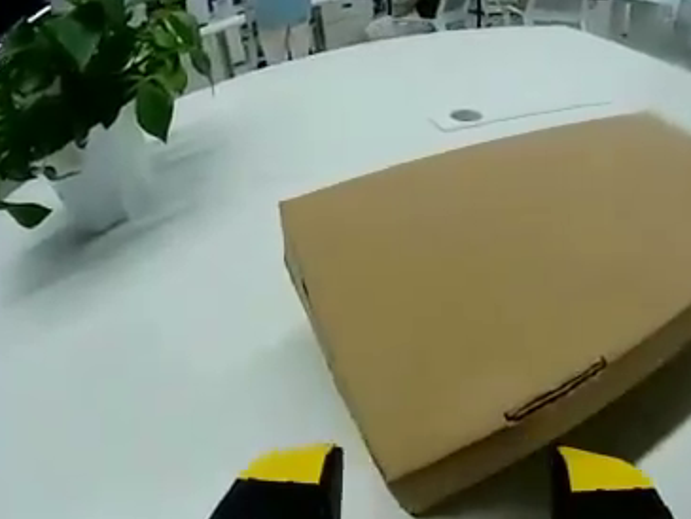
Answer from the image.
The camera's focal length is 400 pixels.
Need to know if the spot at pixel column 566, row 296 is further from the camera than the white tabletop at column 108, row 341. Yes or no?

No

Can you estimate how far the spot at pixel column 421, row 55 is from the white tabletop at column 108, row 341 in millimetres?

743

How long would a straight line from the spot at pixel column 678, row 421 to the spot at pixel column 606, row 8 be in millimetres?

4107

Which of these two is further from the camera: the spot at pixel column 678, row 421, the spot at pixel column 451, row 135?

spot at pixel column 451, row 135

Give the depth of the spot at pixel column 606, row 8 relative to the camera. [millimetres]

2607

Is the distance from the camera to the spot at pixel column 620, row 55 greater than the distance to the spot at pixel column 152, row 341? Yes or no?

Yes

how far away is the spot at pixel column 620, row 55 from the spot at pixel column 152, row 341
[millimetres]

1024

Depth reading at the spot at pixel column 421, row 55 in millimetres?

739

